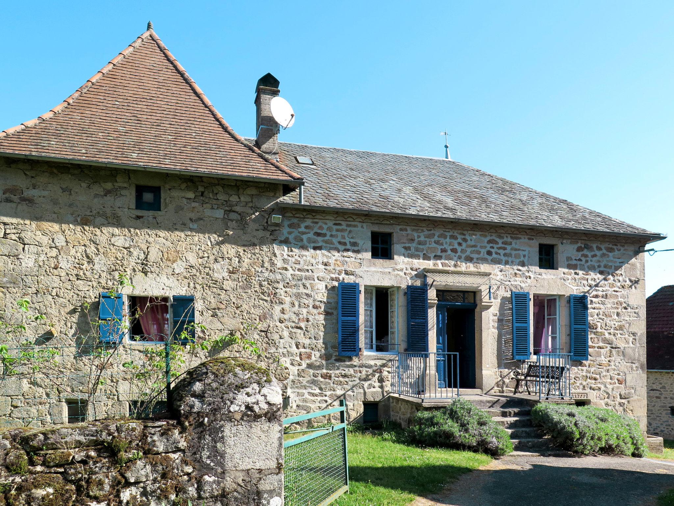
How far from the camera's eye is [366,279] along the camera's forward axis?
11.3 meters

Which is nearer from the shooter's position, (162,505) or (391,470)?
(162,505)

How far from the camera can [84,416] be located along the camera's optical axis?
703cm

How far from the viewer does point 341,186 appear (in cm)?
1229

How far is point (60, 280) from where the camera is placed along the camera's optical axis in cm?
937

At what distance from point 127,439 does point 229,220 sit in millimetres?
6741

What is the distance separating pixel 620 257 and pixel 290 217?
7.76 m

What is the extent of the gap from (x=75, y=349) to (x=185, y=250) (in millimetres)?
2351

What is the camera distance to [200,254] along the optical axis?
10.1m

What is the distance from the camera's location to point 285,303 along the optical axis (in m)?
10.7

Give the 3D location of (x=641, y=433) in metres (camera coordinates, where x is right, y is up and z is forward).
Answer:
(5.55, -3.29, 10.55)

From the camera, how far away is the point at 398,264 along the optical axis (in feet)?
37.9

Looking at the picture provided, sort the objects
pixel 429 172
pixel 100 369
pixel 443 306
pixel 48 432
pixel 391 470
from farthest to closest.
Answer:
pixel 429 172, pixel 443 306, pixel 391 470, pixel 100 369, pixel 48 432

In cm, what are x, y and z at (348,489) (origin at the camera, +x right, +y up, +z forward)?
(12, -255, 625)

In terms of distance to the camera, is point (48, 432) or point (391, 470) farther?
point (391, 470)

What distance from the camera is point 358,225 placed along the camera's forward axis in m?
11.4

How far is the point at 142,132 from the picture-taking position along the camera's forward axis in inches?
408

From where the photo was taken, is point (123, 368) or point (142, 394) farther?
point (123, 368)

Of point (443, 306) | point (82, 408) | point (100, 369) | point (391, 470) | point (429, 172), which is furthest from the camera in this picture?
point (429, 172)

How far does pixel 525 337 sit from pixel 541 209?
313 cm

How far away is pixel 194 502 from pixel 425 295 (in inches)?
319

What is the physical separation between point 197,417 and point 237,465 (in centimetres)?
45

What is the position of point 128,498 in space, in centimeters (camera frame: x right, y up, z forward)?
(-139, -163, 385)
